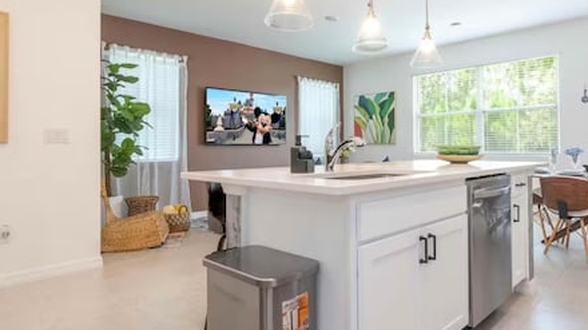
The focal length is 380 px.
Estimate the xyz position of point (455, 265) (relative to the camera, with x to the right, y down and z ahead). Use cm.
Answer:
(76, 47, 176)

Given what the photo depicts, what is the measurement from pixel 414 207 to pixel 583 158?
430 cm

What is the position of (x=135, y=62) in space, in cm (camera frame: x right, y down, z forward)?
(-185, -123, 463)

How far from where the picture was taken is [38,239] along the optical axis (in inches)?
117

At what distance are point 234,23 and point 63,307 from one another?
78.1 inches

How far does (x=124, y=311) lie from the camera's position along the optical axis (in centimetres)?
242

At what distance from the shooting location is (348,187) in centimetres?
124

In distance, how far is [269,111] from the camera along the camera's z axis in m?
3.91

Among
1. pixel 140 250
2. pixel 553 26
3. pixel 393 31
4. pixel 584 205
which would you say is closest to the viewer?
pixel 393 31

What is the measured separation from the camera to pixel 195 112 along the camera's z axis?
5175 millimetres

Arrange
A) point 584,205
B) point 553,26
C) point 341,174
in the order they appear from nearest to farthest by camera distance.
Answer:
point 341,174, point 584,205, point 553,26

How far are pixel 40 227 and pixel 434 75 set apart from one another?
533cm

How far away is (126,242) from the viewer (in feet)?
12.4

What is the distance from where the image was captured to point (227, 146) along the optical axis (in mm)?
5459

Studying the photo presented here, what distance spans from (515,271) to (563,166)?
323cm

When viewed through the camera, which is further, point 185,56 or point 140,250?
point 185,56

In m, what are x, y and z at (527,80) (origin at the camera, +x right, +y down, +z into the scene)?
(3.19, -1.15, 4.88)

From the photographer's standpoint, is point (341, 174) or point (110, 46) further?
point (110, 46)

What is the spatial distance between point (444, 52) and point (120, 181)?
474 centimetres

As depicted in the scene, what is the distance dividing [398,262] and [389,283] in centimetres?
9

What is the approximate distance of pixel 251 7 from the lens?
145 cm

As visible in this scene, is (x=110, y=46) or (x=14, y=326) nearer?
(x=14, y=326)

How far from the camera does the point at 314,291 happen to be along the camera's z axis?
4.66 ft
